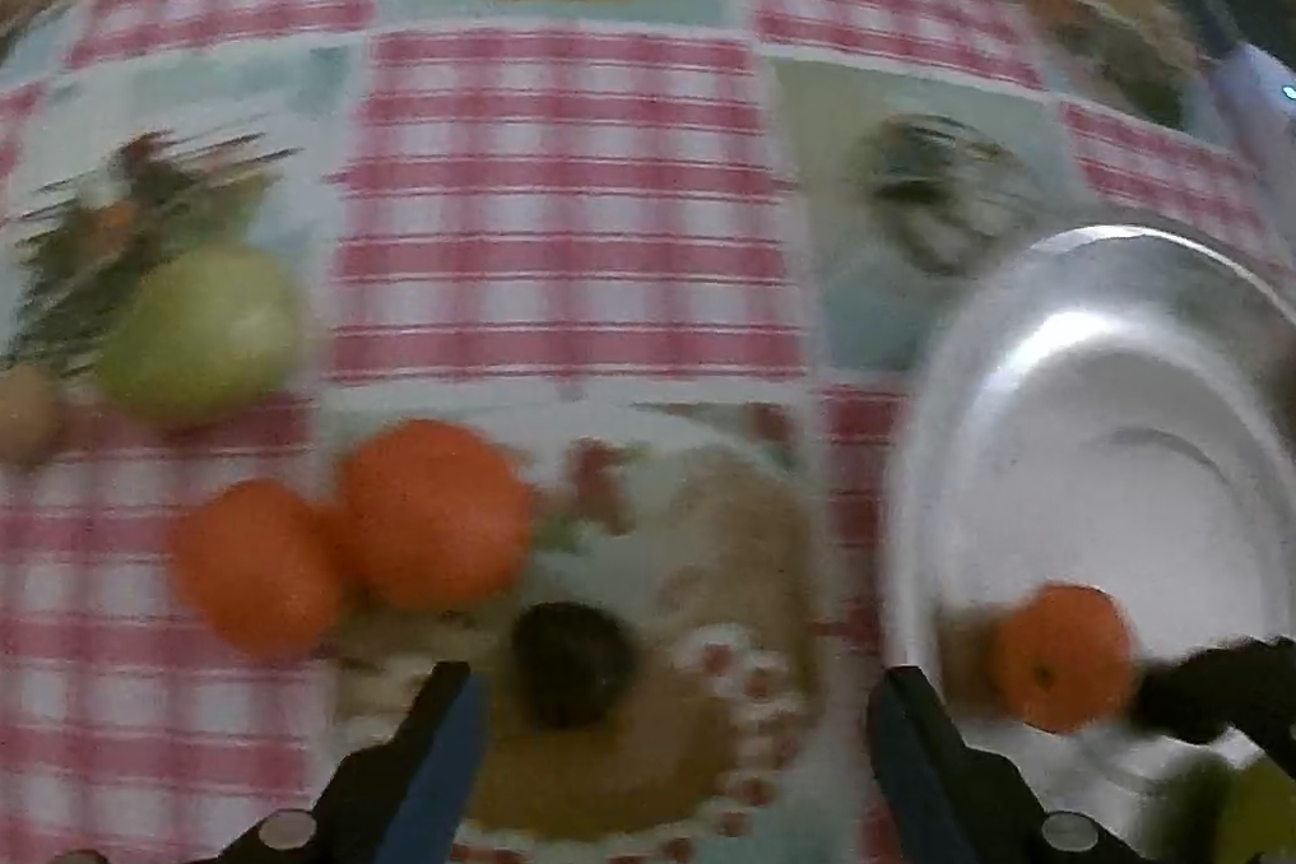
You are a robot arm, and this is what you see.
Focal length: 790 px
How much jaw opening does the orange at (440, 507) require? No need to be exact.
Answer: 0.04m, roughly.
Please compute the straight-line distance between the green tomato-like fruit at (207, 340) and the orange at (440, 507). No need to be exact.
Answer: It comes to 0.06m.
